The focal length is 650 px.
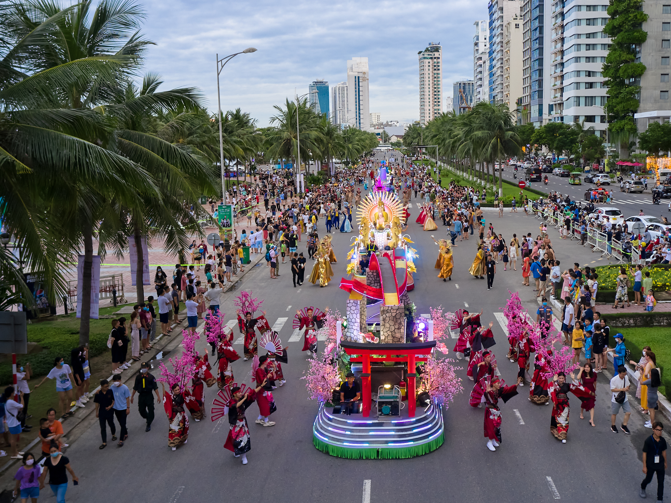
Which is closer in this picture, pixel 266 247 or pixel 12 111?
pixel 12 111

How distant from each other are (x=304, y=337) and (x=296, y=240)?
13722 millimetres

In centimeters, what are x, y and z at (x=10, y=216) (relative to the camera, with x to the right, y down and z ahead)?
(-523, -57, 1098)

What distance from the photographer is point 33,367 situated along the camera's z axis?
52.0ft

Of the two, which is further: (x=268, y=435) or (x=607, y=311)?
(x=607, y=311)

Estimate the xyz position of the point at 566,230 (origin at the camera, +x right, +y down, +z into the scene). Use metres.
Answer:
(12.94, -1.16, 35.69)

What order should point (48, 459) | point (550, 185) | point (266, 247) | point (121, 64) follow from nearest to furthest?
point (48, 459) → point (121, 64) → point (266, 247) → point (550, 185)

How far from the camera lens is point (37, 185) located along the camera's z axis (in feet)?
37.4

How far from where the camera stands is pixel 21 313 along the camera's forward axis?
12.4 m

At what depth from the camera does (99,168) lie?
11.0 m

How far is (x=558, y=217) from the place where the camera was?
38.9 meters

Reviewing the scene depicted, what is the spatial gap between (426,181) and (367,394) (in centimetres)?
5365

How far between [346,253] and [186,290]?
42.5 ft

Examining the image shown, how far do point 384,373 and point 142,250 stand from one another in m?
10.5

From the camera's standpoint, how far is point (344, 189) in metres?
56.4

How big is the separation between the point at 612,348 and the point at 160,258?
919 inches

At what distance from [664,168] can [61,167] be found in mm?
71524

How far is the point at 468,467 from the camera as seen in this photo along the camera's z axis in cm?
1068

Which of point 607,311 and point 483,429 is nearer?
point 483,429

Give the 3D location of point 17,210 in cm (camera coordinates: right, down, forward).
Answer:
(-510, -67, 1094)

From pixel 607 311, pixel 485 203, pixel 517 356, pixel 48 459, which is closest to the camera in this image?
pixel 48 459

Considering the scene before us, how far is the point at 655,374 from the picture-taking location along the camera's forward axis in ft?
38.8

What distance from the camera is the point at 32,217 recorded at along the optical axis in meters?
11.1
